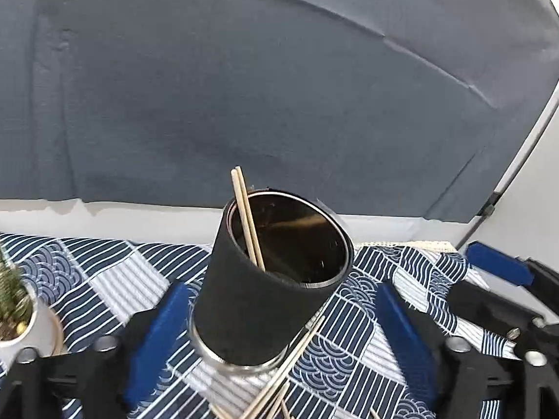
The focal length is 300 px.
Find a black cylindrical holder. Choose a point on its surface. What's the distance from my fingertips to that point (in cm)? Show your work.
Where the fingertips would meet: pixel (279, 284), depth ~ 13.1 cm
Black cylindrical holder: pixel (250, 311), depth ~ 21.0 cm
Forward = object depth - fingertip depth = 21.0 - 13.1 = 7.9 cm
Right of the fingertips ~ -2.2 cm
Down from the fingertips ~ 4.2 cm
Total distance = sqrt(forward**2 + right**2 + down**2) = sqrt(7.9**2 + (-2.2)**2 + 4.2**2) = 9.2 cm
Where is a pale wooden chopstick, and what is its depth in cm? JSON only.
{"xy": [374, 415], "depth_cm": 27.6}
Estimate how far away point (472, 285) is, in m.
0.117
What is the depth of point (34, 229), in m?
0.344
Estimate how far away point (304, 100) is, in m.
0.356
